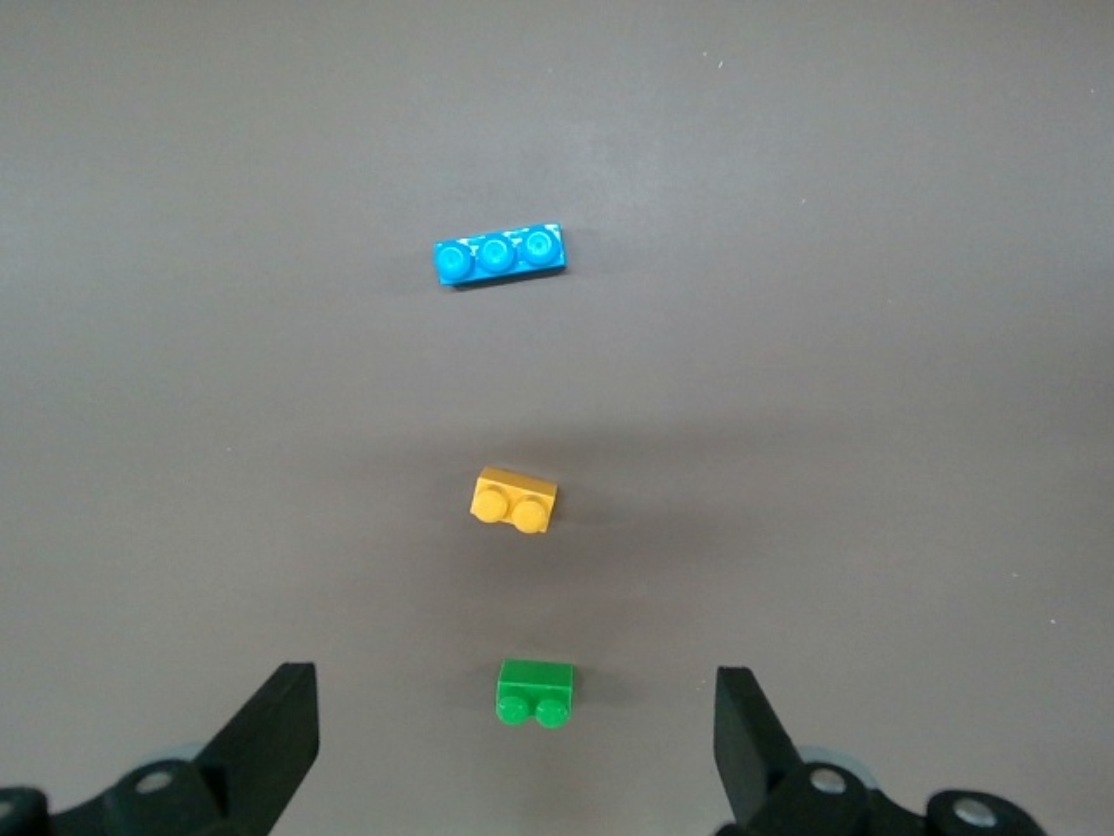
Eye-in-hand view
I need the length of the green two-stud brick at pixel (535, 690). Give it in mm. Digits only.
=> 65
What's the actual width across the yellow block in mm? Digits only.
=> 42
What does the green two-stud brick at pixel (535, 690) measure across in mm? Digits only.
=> 46
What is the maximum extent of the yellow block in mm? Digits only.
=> 64
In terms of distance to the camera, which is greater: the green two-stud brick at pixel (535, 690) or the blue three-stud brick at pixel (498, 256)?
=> green two-stud brick
